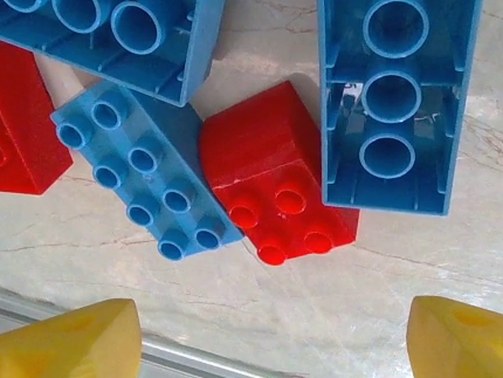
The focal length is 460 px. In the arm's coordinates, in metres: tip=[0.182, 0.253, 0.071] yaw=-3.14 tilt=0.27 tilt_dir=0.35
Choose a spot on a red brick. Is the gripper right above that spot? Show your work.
Red brick: at (276, 176)
Where the gripper would land: (306, 203)
Gap right in the image: about -0.009 m
Gap up in the image: about 0.005 m
Image right, in the arm's axes = (cos(yaw), sin(yaw)) = (cos(-3.14), sin(-3.14)) = (-1.000, -0.002)
Image up, in the arm's axes = (-sin(yaw), cos(yaw)) = (0.002, -1.000)
Move = gap right * image right + gap up * image up = -0.009 * (-1.000, -0.002) + 0.005 * (0.002, -1.000) = (0.009, -0.005) m
Target = tip + move = (0.182, 0.253) + (0.009, -0.005) = (0.191, 0.248) m
Length of the move = sqrt(0.009^2 + (-0.005)^2) = 0.010 m
Lined up (within 0.02 m)? 0.010 < 0.02, so yes
